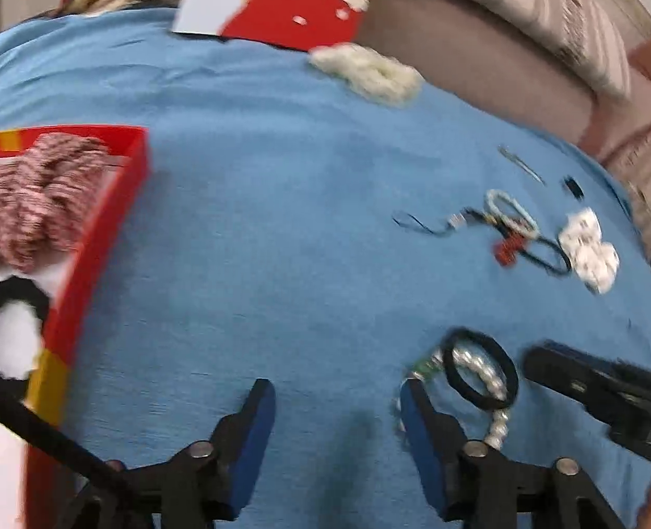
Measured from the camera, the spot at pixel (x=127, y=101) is 8.0 inches away.
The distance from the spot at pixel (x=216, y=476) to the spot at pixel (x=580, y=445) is 9.1 inches.
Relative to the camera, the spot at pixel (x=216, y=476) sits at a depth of 2.5 inches.
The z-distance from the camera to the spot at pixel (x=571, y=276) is 9.8 inches.
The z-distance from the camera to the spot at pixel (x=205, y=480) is 2.4 inches.
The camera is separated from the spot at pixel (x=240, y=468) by 2.7 inches.
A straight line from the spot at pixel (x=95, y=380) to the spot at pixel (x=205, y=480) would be 3.0 inches long.
